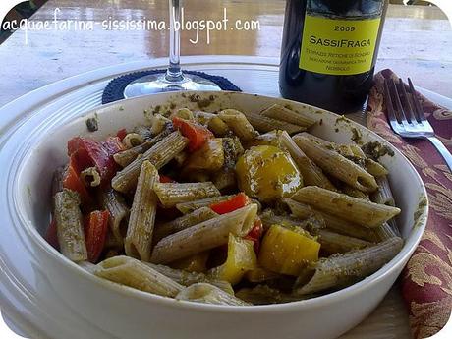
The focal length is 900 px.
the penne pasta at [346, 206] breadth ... 1.2 centimeters
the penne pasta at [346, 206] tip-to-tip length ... 5.3 centimeters
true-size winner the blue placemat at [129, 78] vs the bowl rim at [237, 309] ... The bowl rim
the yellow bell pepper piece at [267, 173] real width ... 3.7 centimeters
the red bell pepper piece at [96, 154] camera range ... 50.2 centimeters
